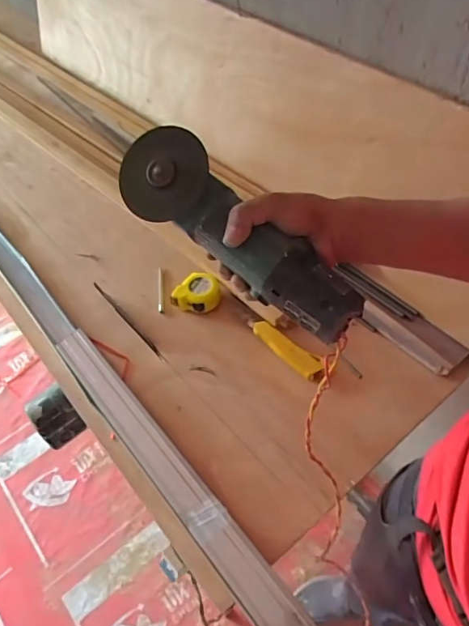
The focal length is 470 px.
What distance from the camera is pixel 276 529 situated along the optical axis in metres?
0.616

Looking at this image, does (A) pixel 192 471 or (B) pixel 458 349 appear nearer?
(A) pixel 192 471

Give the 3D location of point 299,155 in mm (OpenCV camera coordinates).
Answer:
(118, -289, 890)

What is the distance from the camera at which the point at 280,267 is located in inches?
17.64

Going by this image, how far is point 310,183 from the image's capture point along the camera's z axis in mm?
880

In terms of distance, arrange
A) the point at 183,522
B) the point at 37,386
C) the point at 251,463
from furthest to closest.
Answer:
the point at 37,386, the point at 251,463, the point at 183,522

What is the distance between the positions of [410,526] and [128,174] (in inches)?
17.49

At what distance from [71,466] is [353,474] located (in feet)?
4.035

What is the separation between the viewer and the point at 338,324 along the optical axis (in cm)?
43.4

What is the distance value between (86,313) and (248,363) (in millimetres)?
315

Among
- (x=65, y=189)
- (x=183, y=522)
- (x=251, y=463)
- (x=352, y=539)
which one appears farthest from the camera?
(x=352, y=539)

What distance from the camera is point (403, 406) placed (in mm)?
713

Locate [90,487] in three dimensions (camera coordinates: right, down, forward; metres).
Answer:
(-0.488, 0.586, 1.531)

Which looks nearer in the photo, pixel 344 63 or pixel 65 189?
pixel 344 63

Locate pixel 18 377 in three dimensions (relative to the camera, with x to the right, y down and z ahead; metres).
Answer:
(-0.870, 0.261, 1.830)

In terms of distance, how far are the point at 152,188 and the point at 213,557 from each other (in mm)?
444

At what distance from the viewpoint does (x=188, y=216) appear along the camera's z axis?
47.5 cm

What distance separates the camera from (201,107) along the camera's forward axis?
1.041 metres

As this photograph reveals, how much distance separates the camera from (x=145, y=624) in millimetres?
1281

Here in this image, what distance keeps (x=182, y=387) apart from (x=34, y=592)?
105.8cm

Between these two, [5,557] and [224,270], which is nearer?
[224,270]

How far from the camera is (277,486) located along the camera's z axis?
2.142 ft

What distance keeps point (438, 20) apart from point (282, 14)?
1.011 feet
